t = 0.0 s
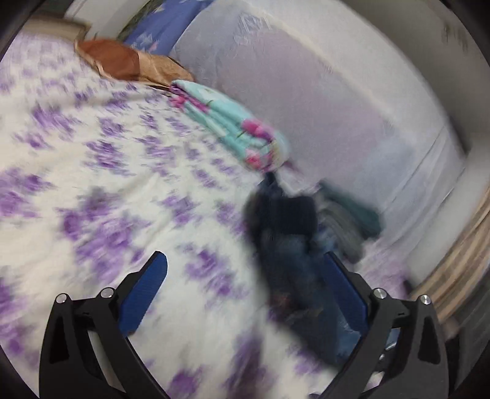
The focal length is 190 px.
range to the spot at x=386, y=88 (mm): 657
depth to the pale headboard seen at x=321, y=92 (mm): 739
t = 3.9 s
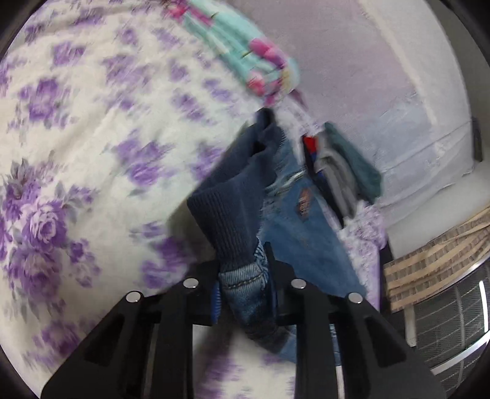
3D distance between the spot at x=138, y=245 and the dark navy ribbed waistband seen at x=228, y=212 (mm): 53
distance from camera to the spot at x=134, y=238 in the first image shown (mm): 110
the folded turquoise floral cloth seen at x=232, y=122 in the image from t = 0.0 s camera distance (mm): 503
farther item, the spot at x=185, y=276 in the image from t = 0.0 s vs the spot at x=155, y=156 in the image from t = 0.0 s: spot at x=155, y=156 in the image from t = 0.0 s
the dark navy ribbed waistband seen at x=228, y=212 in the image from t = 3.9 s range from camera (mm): 101
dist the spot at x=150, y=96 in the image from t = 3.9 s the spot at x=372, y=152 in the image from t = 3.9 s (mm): 900
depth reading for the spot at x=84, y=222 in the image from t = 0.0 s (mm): 85
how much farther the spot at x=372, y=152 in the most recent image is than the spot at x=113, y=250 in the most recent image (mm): 628
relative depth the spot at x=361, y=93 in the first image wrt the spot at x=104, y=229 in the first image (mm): 605
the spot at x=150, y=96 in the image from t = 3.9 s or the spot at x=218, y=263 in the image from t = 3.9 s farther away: spot at x=150, y=96 in the image from t = 3.9 s
